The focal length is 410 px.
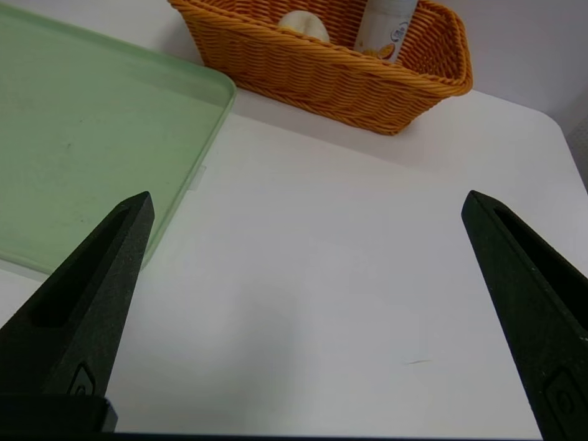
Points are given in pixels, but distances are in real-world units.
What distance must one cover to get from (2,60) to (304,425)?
41.6 cm

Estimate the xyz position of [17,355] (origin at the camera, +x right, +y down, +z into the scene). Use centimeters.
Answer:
(-4.8, 2.3, 6.7)

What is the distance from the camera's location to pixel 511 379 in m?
0.294

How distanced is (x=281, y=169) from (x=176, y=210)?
4.25 inches

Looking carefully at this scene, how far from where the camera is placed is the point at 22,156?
30.6 cm

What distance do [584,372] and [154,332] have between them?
8.88 inches

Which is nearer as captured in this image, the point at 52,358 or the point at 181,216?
the point at 52,358

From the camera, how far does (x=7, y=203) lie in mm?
276

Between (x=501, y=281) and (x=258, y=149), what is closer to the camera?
(x=501, y=281)

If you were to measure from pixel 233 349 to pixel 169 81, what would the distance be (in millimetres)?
288

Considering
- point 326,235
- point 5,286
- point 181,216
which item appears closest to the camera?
point 5,286

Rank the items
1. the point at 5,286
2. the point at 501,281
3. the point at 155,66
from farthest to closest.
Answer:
1. the point at 155,66
2. the point at 5,286
3. the point at 501,281

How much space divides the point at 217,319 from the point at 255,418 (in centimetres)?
6.6

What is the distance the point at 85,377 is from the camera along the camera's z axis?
7.8cm

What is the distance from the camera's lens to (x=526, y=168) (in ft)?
1.554

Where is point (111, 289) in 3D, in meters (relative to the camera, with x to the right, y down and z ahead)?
(-0.043, 0.016, 0.092)

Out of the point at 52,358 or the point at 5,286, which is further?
the point at 5,286

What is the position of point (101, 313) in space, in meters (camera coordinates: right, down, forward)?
(-0.042, 0.020, 0.086)

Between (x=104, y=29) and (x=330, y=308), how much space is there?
401 millimetres

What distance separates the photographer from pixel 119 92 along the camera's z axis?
38.2 centimetres

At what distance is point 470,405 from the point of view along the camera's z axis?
0.895 ft

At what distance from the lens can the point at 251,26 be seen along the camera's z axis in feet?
1.140

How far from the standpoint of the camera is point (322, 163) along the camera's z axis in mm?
393
